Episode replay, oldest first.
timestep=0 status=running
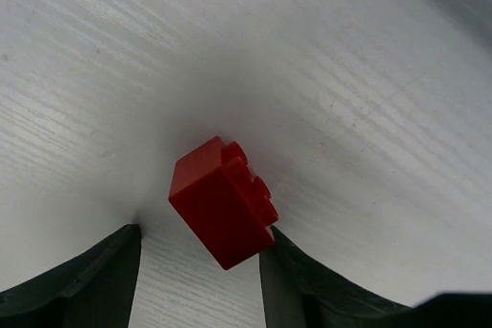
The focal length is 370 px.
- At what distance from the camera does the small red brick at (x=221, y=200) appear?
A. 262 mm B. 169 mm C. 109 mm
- C. 109 mm
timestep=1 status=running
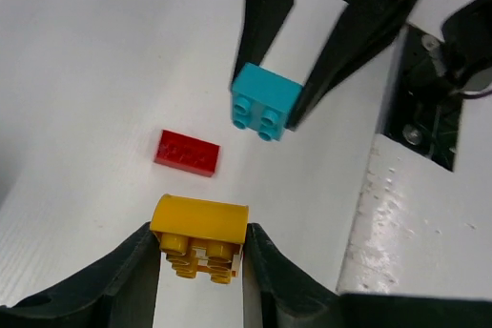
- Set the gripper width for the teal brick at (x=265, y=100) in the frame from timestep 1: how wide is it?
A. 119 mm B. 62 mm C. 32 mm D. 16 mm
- C. 32 mm
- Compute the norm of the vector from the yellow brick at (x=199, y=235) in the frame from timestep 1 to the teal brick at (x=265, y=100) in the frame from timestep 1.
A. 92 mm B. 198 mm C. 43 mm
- A. 92 mm
